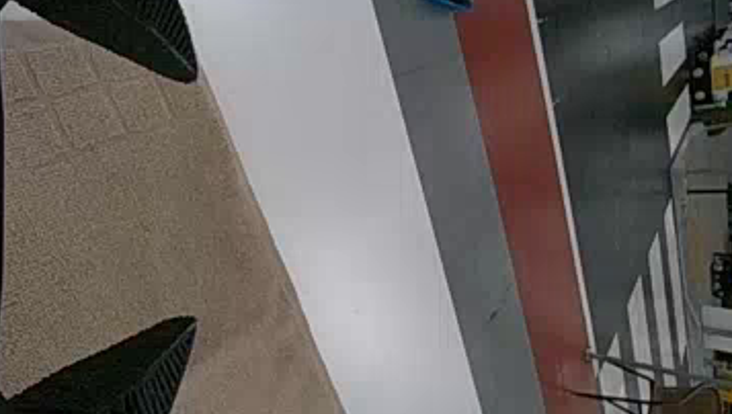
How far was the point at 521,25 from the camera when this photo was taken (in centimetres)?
249.9

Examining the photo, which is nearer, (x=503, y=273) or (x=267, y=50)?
(x=267, y=50)

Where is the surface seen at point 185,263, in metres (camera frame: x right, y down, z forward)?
(-0.114, 0.036, 0.282)

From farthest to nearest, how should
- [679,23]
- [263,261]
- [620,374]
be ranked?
1. [679,23]
2. [620,374]
3. [263,261]

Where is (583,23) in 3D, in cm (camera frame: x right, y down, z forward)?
(163.6, -138.4, 326.3)

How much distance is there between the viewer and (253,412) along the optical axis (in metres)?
0.32

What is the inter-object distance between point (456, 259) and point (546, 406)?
1.40 m

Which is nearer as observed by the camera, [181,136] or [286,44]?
[181,136]

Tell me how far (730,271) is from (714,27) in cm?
524.1

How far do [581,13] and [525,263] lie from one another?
2055 mm

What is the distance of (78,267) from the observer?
0.24m

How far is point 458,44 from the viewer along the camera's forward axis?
2.00 meters

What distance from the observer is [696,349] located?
611.8 cm

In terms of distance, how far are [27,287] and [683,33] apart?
28.142 ft

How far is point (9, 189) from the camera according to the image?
22.1 centimetres

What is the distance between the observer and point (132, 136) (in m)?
0.26

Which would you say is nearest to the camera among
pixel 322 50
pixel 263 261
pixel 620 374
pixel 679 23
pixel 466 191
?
pixel 263 261

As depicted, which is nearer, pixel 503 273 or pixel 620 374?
pixel 503 273

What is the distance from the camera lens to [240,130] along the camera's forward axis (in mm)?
315

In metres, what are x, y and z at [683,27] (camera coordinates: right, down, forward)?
(4.893, -2.766, 6.614)

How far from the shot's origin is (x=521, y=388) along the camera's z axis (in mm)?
2429

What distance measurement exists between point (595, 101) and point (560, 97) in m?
0.77

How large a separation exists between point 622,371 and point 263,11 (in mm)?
4403
